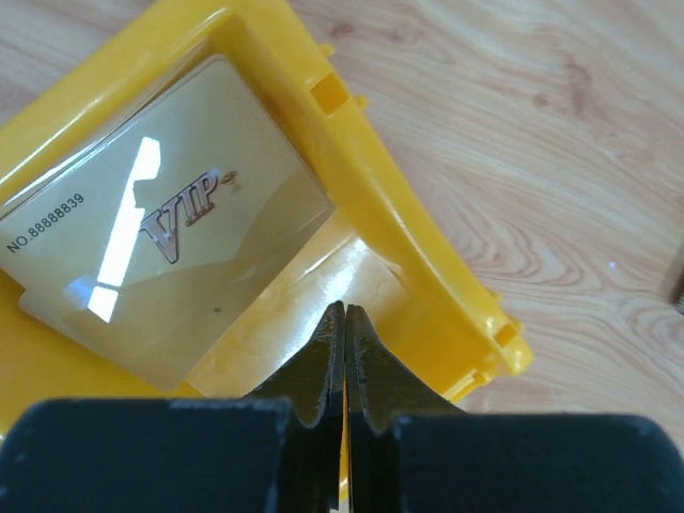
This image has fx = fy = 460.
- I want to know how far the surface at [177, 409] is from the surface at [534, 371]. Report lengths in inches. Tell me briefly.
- ~10.1 inches
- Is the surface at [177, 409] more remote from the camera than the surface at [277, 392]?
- nope
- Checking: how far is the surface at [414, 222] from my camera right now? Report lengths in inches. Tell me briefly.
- Its depth is about 4.8 inches.
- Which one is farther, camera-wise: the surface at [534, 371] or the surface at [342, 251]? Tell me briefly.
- I'd go with the surface at [534, 371].
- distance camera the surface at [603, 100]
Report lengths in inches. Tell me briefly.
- About 8.4 inches.
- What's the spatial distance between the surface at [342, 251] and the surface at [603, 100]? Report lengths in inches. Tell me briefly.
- That's roughly 5.6 inches.
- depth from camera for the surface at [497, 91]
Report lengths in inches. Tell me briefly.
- 7.8 inches from the camera.
